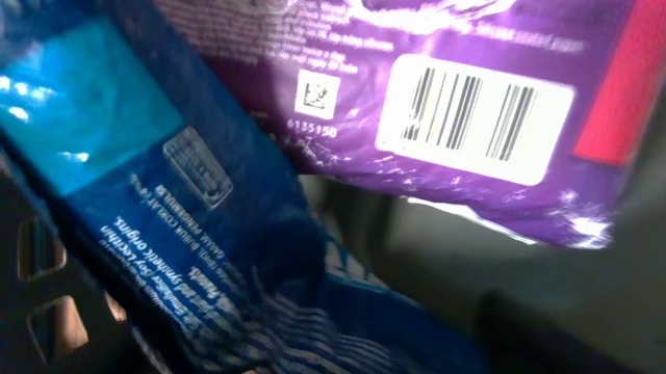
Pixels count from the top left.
From the viewpoint of this photo, the barcode at pixel (472,118) is 6.5 cm away.
To line the gripper up with the barcode at pixel (472,118), it should move 2.8 cm right and 5.5 cm up.
